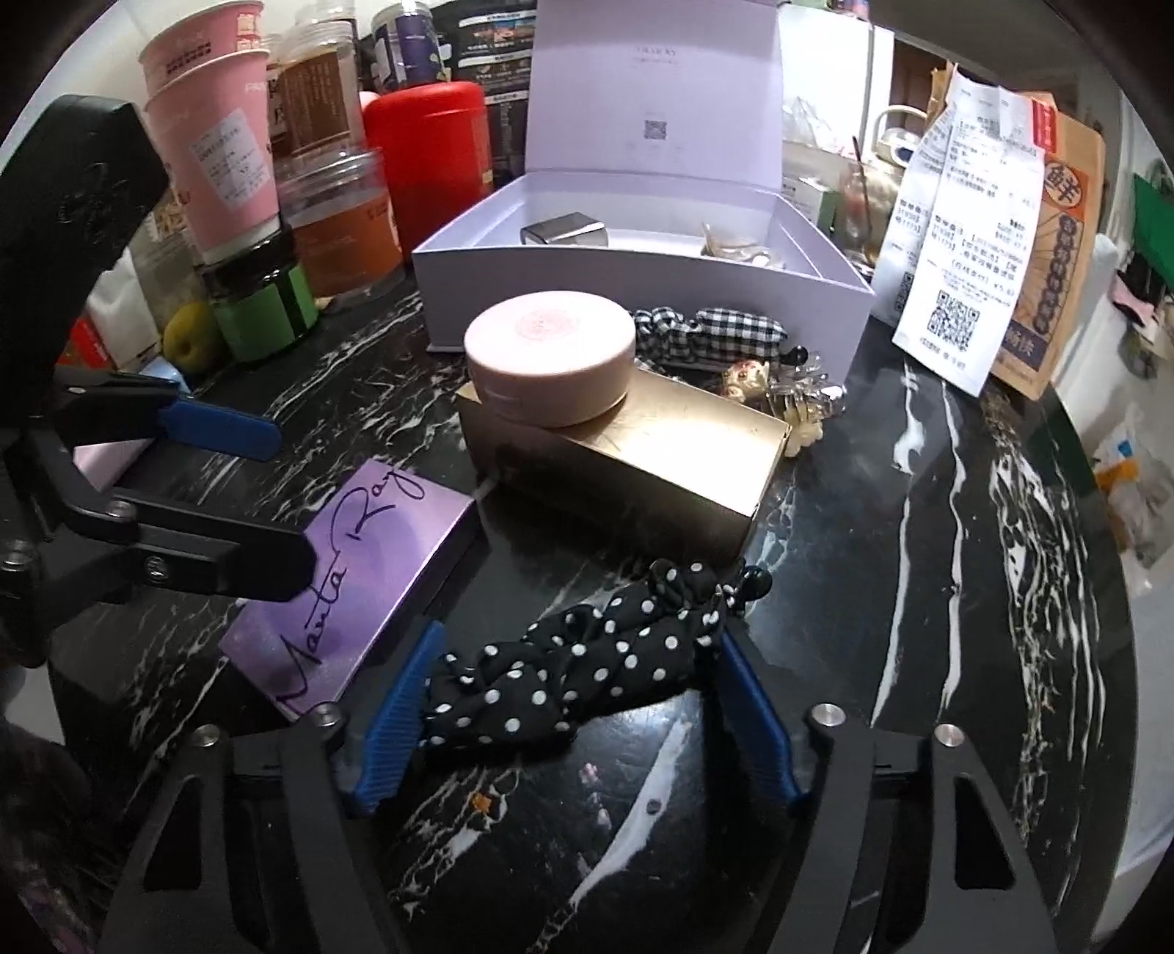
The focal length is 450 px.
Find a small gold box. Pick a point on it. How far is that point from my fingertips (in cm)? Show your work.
Where the fingertips would meet: pixel (581, 625), depth ≈ 12.9 cm
Small gold box: pixel (679, 465), depth ≈ 11.6 cm
Forward = object depth - fingertip depth = 11.6 - 12.9 = -1.3 cm
Right of the fingertips ≈ 2.5 cm
Down from the fingertips ≈ -4.6 cm
Total distance = sqrt(forward^2 + right^2 + down^2) = sqrt((-1.3)^2 + 2.5^2 + (-4.6)^2) = 5.4 cm
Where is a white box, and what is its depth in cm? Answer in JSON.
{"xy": [654, 133], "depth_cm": 28.3}
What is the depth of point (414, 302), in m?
0.271
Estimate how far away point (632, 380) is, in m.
0.136
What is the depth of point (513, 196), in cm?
29.6
